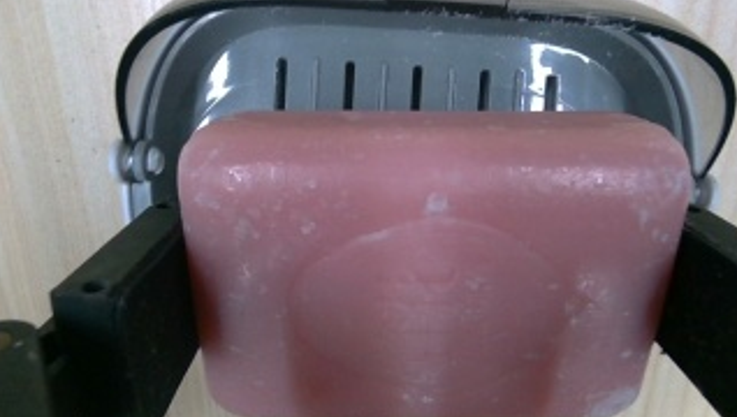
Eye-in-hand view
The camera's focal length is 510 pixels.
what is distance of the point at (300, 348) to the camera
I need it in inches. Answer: 3.1 in
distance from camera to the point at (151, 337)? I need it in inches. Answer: 2.7 in
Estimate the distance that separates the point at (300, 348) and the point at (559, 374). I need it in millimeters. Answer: 40 mm
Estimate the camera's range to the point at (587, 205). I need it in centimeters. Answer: 6.8 cm
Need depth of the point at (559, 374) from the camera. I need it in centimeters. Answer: 7.9 cm
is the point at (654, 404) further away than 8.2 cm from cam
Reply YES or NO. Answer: YES
